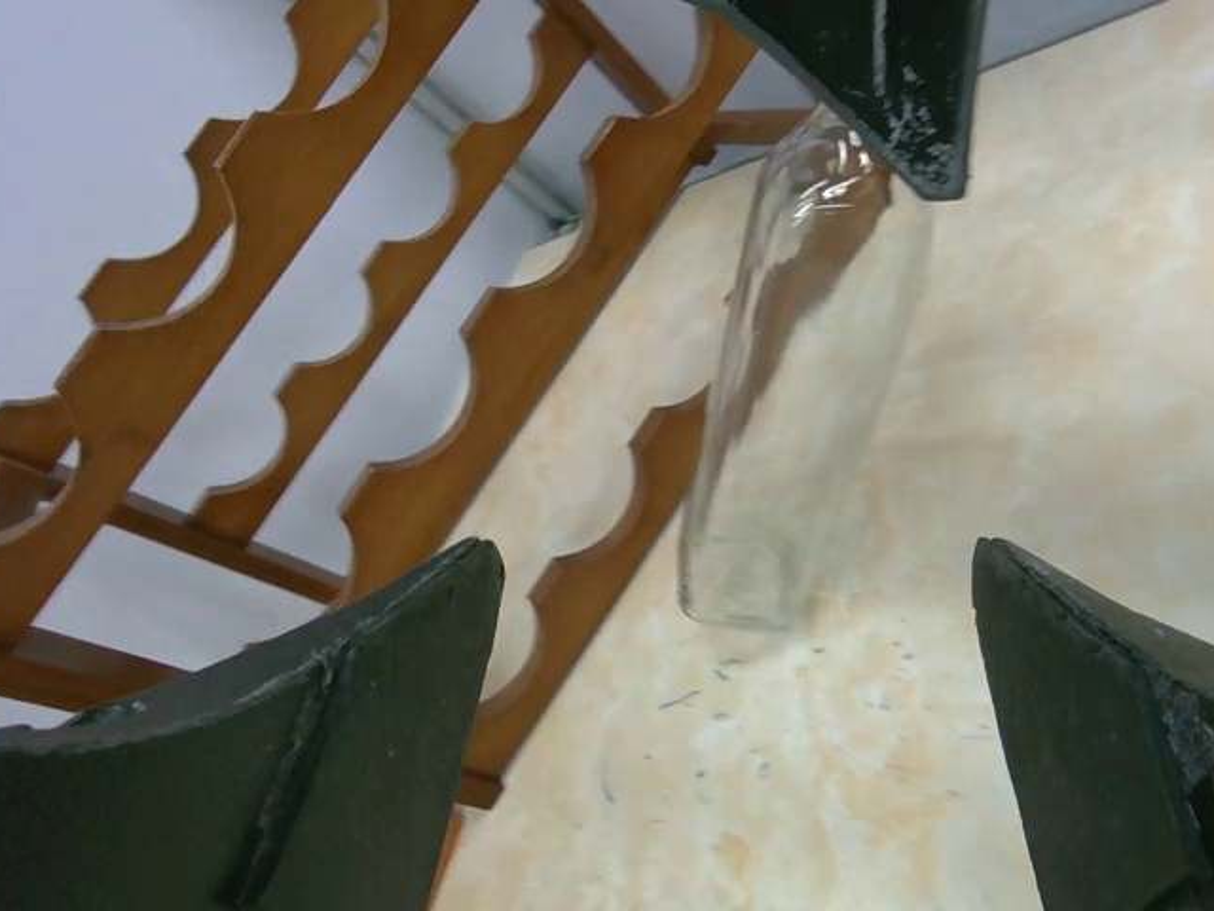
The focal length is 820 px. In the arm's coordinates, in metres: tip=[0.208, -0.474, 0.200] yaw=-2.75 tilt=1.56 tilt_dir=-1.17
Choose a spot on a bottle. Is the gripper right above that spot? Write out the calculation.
Bottle: at (822, 304)
Going straight down, the gripper lands at: (1093, 801)
Gap right in the image ~ -0.005 m
Gap up in the image ~ 0.122 m
Image right, in the arm's axes = (cos(yaw), sin(yaw)) = (cos(-2.75), sin(-2.75)) = (-0.924, -0.382)
Image up, in the arm's axes = (-sin(yaw), cos(yaw)) = (0.382, -0.924)
Move = gap right * image right + gap up * image up = -0.005 * (-0.924, -0.382) + 0.122 * (0.382, -0.924) = (0.051, -0.111) m
New position = tip + move = (0.208, -0.474) + (0.051, -0.111) = (0.259, -0.585) m
Distance to move = sqrt(0.051**2 + (-0.111)**2) = 0.122 m
Lined up (within 0.02 m)? 0.122 >= 0.02, so no
